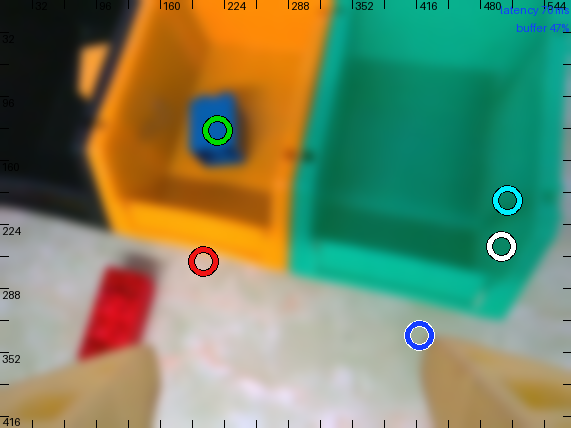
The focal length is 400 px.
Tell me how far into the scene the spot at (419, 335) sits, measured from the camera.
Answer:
about 0.246 m
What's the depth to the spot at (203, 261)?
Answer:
about 0.279 m
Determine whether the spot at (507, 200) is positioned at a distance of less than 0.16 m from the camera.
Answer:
no
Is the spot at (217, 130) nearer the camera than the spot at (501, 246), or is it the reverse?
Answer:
the spot at (501, 246)
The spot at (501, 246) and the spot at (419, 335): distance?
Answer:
about 0.075 m
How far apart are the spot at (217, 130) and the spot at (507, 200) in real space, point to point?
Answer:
about 0.179 m
